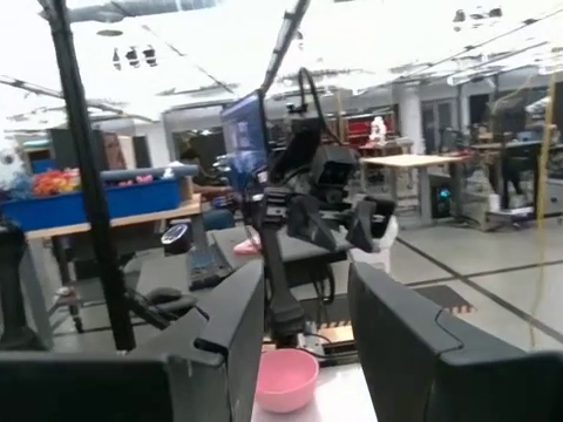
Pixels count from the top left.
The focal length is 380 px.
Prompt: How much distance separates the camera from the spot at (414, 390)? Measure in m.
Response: 0.069 metres

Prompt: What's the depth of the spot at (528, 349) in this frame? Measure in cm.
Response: 251.0 centimetres

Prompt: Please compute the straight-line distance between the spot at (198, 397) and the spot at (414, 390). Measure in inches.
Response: 1.6 inches

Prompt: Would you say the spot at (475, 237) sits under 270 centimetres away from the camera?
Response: no

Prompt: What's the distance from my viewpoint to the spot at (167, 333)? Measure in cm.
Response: 6.4 centimetres

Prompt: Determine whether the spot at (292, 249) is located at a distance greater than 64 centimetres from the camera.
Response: yes

